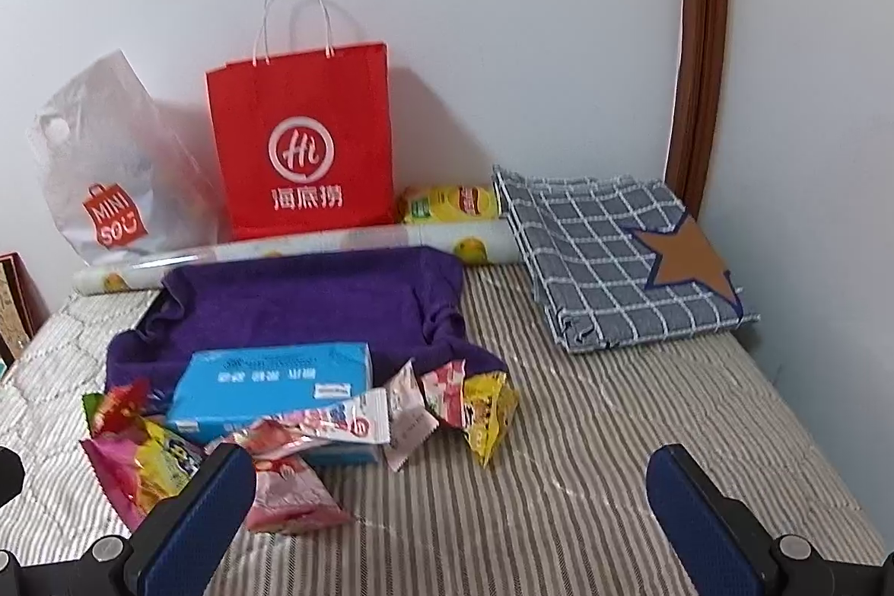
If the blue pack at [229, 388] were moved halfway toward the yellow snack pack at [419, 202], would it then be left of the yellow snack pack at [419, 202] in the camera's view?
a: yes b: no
a
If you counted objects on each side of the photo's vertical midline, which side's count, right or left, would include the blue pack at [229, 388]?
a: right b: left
b
